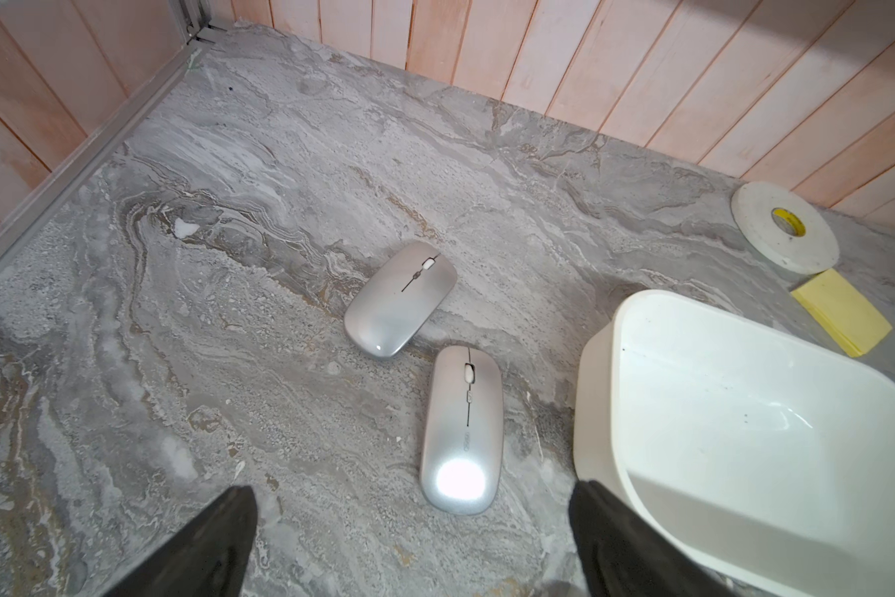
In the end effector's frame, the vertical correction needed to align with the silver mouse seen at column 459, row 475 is 10.3cm down.
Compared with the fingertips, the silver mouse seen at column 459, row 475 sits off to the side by 3.0cm to the right.
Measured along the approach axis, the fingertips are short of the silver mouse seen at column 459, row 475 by 8.5cm.
